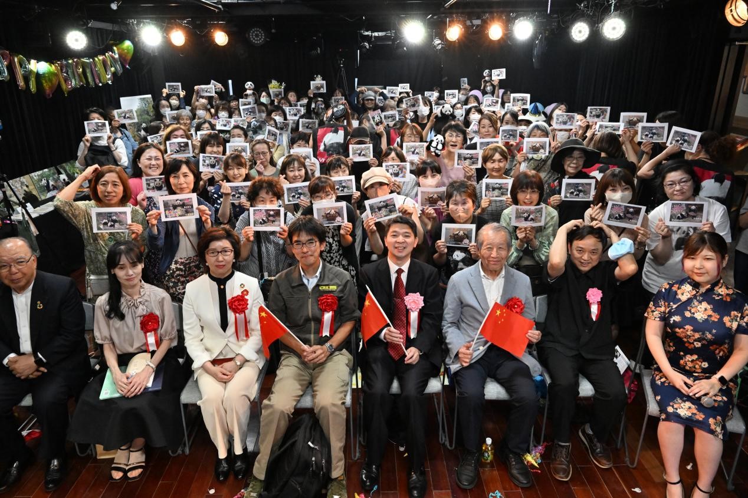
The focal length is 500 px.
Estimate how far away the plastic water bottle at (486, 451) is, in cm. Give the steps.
Endpoints: (489, 437), (487, 463)
Physical size ≈ 17.5 cm
Apparent size = √((489 - 487)² + (463 - 437)²) = 26 px
Depth = focal length · physical size / apparent size = 500 · 17.5 / 26 = 336.5 cm
